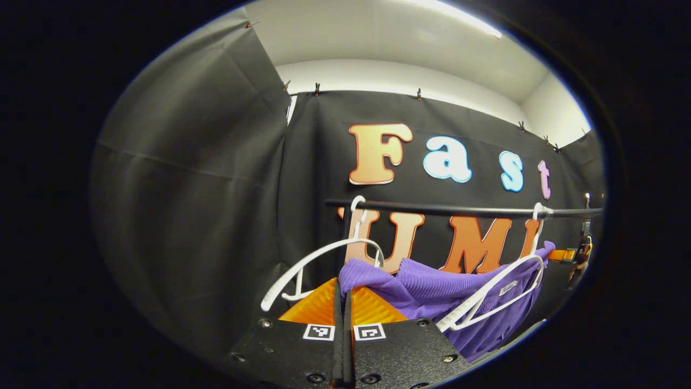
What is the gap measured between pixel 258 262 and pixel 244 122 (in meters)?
0.58

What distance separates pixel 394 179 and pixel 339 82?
73.7 centimetres

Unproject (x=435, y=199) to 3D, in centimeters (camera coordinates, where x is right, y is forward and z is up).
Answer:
(34.8, 59.1, -1.3)

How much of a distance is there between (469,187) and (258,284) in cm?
95.4

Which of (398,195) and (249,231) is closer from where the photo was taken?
(249,231)

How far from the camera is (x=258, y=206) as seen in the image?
1.851ft

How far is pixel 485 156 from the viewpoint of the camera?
0.58 meters

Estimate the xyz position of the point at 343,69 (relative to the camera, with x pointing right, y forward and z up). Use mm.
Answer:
(-14, 816, 924)

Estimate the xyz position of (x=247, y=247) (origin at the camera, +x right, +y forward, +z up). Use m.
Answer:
(-0.333, 0.491, -0.197)

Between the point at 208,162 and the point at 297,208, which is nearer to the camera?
the point at 208,162

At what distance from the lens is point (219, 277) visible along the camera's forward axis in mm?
338

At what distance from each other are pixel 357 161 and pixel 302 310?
635mm

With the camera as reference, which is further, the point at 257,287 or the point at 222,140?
the point at 257,287

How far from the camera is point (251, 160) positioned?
518 millimetres

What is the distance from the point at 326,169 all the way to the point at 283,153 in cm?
22.1

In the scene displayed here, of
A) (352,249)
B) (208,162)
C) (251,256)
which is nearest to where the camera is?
(208,162)

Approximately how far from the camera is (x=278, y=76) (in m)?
0.59

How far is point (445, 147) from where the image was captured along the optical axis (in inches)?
24.79

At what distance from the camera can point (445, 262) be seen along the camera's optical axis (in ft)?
1.77

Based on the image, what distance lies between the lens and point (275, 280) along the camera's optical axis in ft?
1.99

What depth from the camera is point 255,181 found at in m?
0.54

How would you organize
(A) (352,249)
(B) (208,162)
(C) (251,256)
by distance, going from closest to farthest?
(B) (208,162) → (C) (251,256) → (A) (352,249)

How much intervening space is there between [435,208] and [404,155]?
1.526 feet
